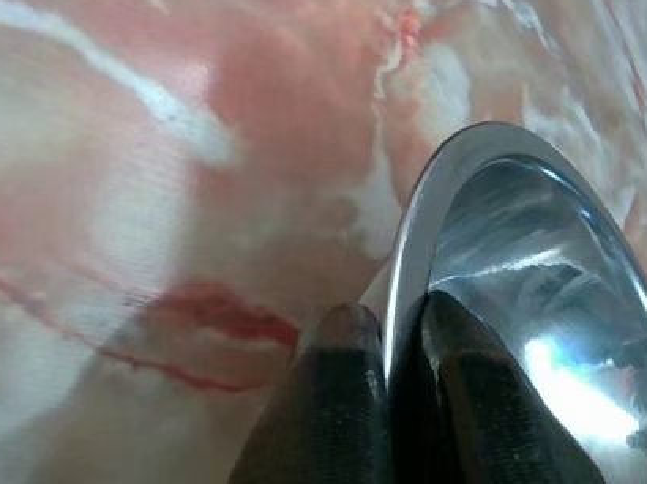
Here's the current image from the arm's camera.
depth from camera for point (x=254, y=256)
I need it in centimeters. Estimated at 16.3 cm.
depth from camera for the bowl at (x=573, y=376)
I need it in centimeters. Estimated at 19.5 cm.
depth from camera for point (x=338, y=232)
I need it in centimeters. Estimated at 18.5 cm.
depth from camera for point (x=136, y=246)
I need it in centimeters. Estimated at 14.2 cm.
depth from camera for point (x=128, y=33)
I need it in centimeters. Estimated at 16.0 cm.
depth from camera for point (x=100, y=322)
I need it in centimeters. Estimated at 13.0 cm.
